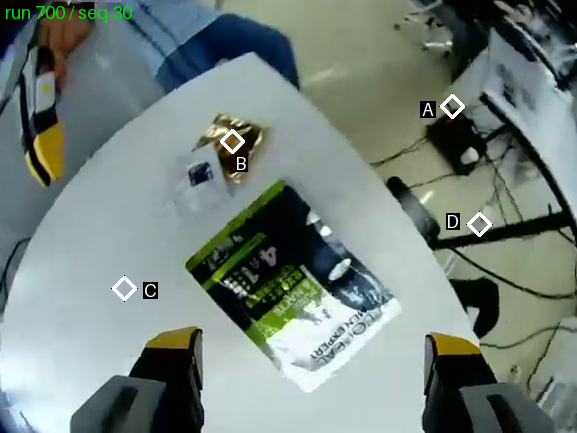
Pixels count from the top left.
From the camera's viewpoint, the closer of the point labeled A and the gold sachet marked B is the gold sachet marked B.
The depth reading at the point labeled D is 101.6 centimetres.
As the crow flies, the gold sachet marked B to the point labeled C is 17.8 centimetres.
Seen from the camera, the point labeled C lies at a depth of 17.3 centimetres.
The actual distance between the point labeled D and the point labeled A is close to 78.3 centimetres.
